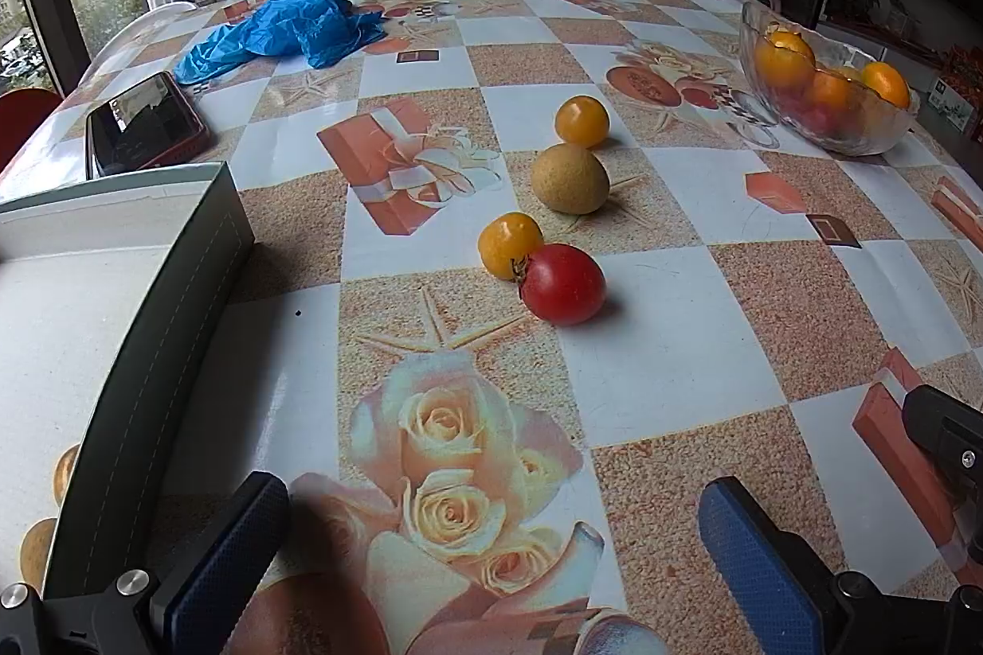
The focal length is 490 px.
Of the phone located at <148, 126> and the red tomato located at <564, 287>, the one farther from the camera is the phone.
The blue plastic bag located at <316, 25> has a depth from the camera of 25.3 centimetres.
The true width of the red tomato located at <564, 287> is 2.2 centimetres.
